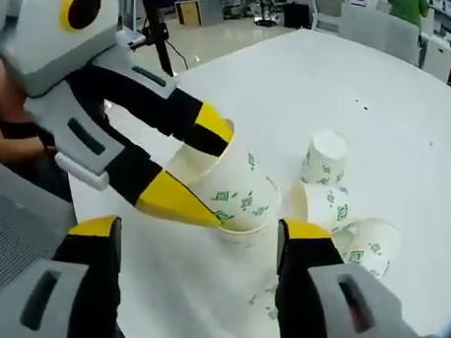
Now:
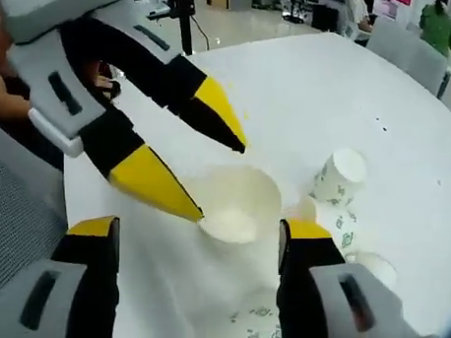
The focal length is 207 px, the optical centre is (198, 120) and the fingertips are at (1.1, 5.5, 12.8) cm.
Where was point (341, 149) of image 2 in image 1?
[320, 131]
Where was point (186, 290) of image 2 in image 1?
[199, 283]
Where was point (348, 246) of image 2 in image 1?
[344, 218]
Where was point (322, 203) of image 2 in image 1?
[312, 185]
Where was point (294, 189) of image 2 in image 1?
[286, 179]
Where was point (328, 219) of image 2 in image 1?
[319, 197]
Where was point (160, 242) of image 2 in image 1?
[170, 242]
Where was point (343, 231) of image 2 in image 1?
[336, 204]
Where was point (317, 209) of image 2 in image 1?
[307, 191]
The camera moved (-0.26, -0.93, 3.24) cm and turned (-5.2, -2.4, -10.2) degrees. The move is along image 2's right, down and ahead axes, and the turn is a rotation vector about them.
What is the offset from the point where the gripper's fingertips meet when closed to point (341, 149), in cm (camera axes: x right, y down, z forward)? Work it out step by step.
Same point in image 1: (320, 131)
Lens distortion: too large to triangulate
Estimated depth ~ 19.5 cm
Right of the camera ~ 16.5 cm
Down from the camera ~ 3.3 cm
From the fingertips = (right, down, depth) - fingertips = (16.5, 3.3, 19.5) - (1.1, 5.5, 12.8) = (15.4, -2.2, 6.7) cm
If I closed now, would that point be between the fingertips? no
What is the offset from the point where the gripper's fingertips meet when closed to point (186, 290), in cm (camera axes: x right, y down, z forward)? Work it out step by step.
Same point in image 1: (199, 283)
Lens distortion: too large to triangulate
Estimated depth ~ 16.6 cm
Right of the camera ~ -1.2 cm
Down from the camera ~ 18.2 cm
From the fingertips = (right, down, depth) - fingertips = (-1.2, 18.2, 16.6) - (1.1, 5.5, 12.8) = (-2.3, 12.7, 3.8) cm
If I closed now, would that point be between the fingertips? no
